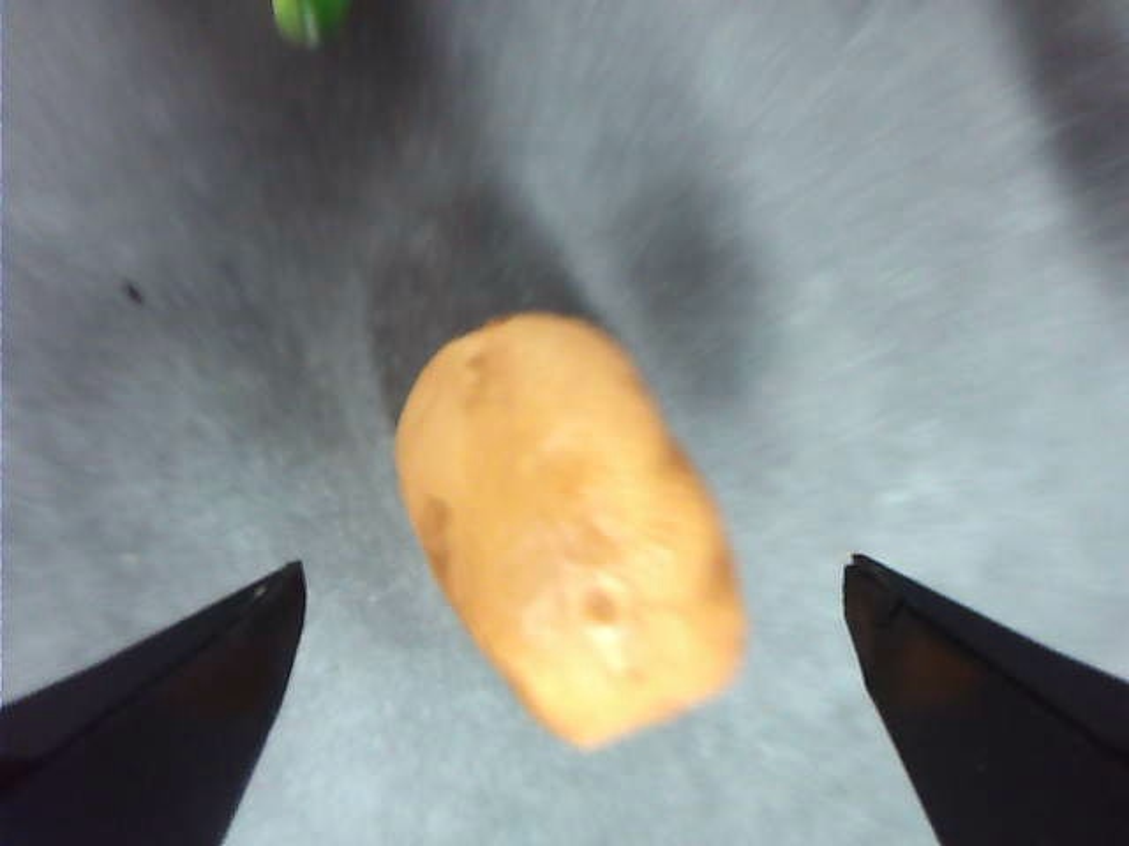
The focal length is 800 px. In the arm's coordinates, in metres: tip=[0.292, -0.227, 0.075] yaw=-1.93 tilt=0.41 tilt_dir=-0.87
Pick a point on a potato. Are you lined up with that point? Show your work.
Potato: at (567, 520)
Going straight down, the gripper lands at: (569, 577)
Error right in the picture ≈ 0.000 m
Error up in the picture ≈ 0.009 m
Picture right, in the arm's axes = (cos(yaw), sin(yaw)) = (cos(-1.93), sin(-1.93)) = (-0.352, -0.936)
Picture up, in the arm's axes = (-sin(yaw), cos(yaw)) = (0.936, -0.352)
Move = error right * picture right + error up * picture up = 0.000 * (-0.352, -0.936) + 0.009 * (0.936, -0.352) = (0.008, -0.003) m
Target = tip + move = (0.292, -0.227) + (0.008, -0.003) = (0.300, -0.230) m
Distance to move = sqrt(0.008^2 + (-0.003)^2) = 0.009 m
Lined up (within 0.02 m)? 0.009 < 0.02, so yes
